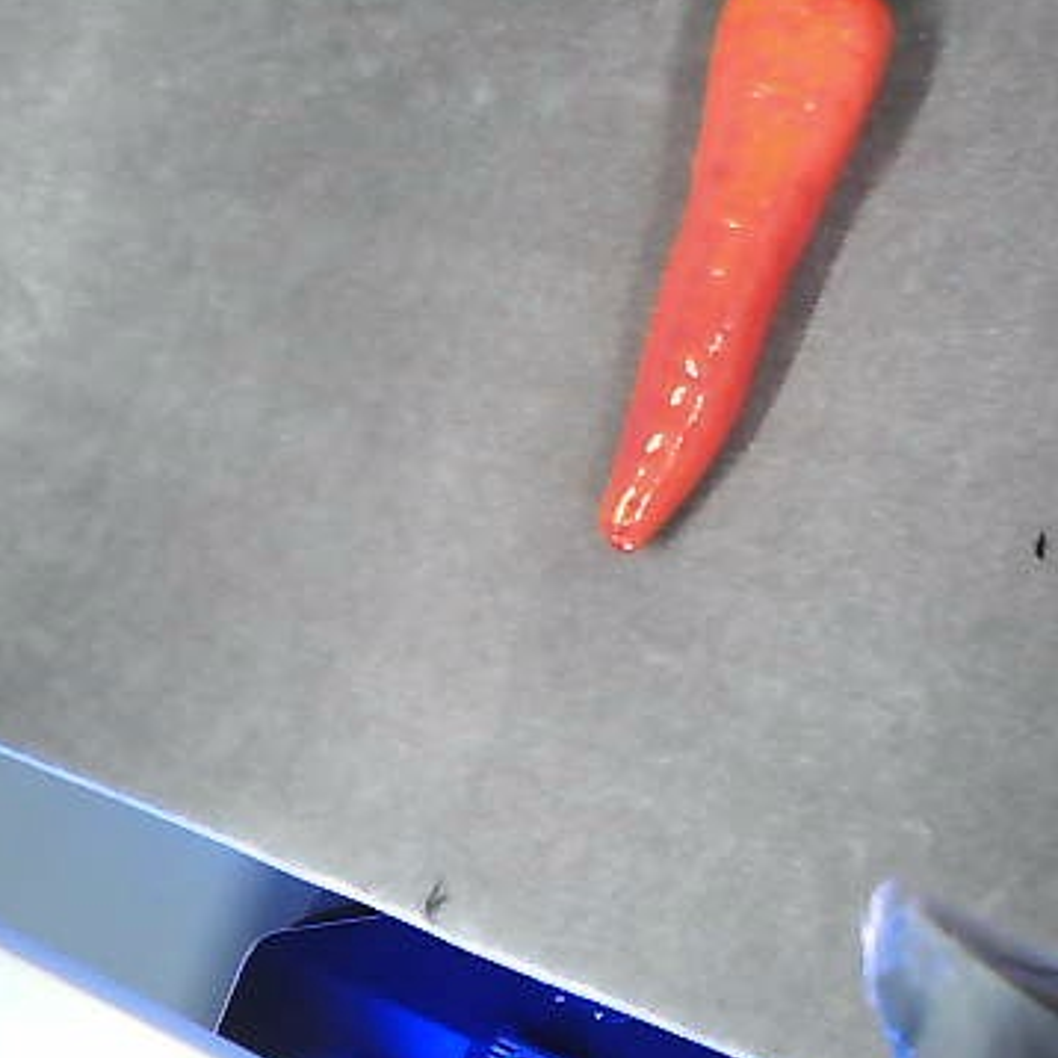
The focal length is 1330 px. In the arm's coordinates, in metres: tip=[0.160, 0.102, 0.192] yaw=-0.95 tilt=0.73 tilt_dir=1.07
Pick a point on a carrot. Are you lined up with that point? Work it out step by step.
Carrot: pixel (802, 33)
Where the gripper would land if lowered straight down: (715, 992)
Offset right in the picture ≈ 0.036 m
Offset up in the picture ≈ 0.208 m
Picture right, in the arm's axes = (cos(yaw), sin(yaw)) = (cos(-0.95), sin(-0.95)) = (0.582, -0.813)
Picture up, in the arm's axes = (-sin(yaw), cos(yaw)) = (0.813, 0.582)
Move = offset right * picture right + offset up * picture up = 0.036 * (0.582, -0.813) + 0.208 * (0.813, 0.582) = (0.190, 0.092) m
Target = tip + move = (0.160, 0.102) + (0.190, 0.092) = (0.350, 0.194) m
Length of the move = sqrt(0.190^2 + 0.092^2) = 0.211 m
Lined up (within 0.02 m)? 0.211 >= 0.02, so no
